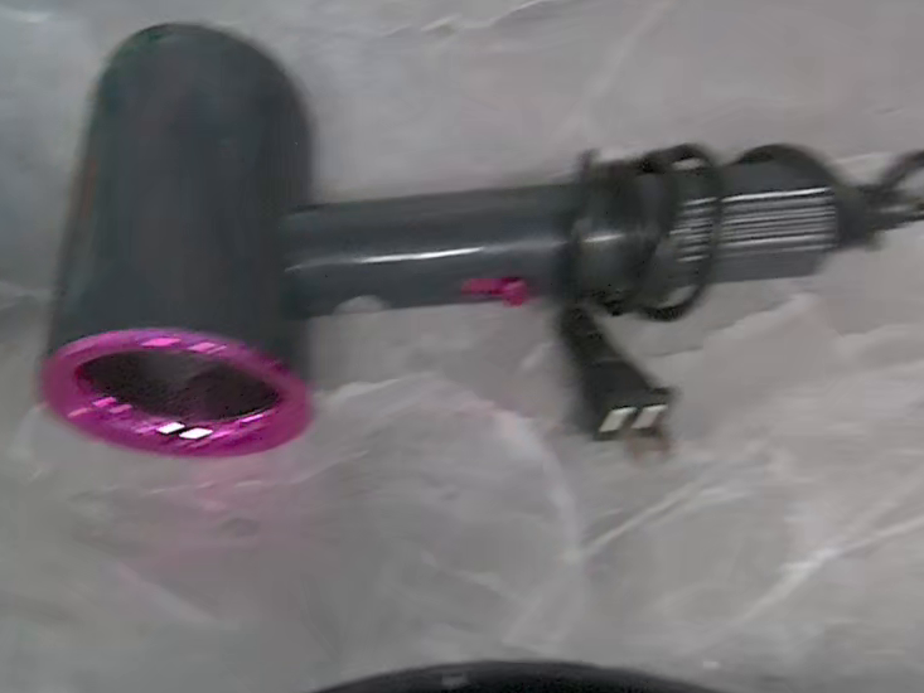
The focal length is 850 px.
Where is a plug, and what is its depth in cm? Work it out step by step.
Pixel: (620, 401)
Opposite edges: (568, 353), (667, 448)
Apparent span = sqrt((667 - 568)**2 + (448 - 353)**2) = 137 px
Real span ~ 4.2 cm
Distance = focal length * real span / apparent span = 850 * 4.2 / 137 = 26.1 cm
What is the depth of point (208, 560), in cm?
27.3
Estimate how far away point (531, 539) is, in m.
0.259
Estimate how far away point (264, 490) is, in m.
0.279
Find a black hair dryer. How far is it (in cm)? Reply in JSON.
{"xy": [208, 255], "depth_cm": 23.4}
